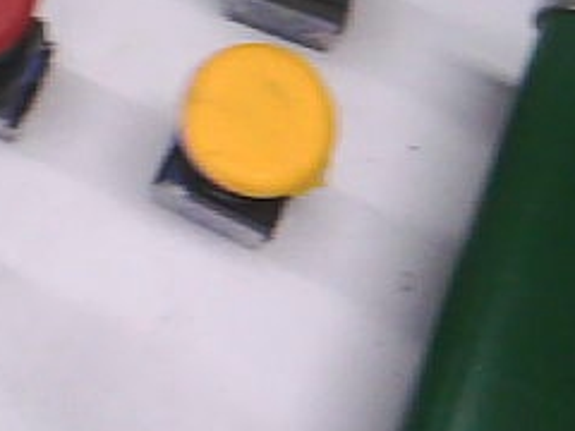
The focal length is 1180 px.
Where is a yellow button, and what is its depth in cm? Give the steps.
Pixel: (257, 116)
Edge pixels: (258, 44), (258, 197)
Size in the image = 197 − 44 = 153 px
Physical size ≈ 3.8 cm
Depth = focal length × physical size / size in the image = 1180 × 3.8 / 153 = 29.3 cm
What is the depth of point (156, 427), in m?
0.332
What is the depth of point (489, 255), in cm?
29.0
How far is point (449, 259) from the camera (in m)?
0.357
